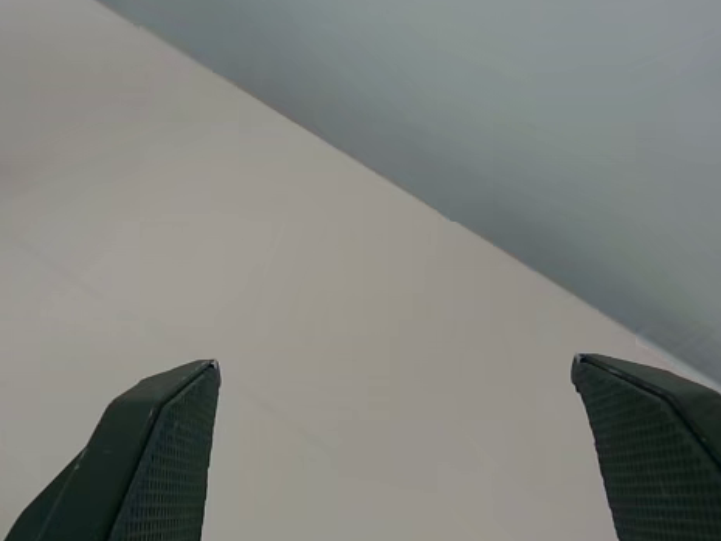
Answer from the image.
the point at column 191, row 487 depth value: 3 inches
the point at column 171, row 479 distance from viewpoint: 3 inches
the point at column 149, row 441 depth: 3 inches
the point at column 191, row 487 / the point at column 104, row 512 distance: 1 inch
